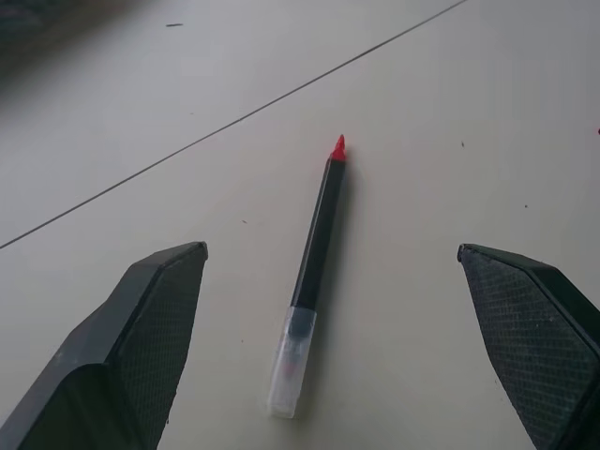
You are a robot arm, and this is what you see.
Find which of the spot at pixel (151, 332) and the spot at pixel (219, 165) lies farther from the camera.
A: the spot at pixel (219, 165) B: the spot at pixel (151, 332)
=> A
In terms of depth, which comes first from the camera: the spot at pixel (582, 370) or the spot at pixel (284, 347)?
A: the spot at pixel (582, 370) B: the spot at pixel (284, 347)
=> A
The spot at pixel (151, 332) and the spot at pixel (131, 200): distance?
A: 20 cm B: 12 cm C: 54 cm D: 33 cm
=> B
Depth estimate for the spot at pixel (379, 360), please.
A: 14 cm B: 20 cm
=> A
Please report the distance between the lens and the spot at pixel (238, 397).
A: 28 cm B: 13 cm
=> B
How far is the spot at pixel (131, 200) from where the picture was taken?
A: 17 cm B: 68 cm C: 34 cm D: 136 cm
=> A
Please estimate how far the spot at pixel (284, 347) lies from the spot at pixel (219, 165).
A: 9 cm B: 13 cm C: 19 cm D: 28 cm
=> A
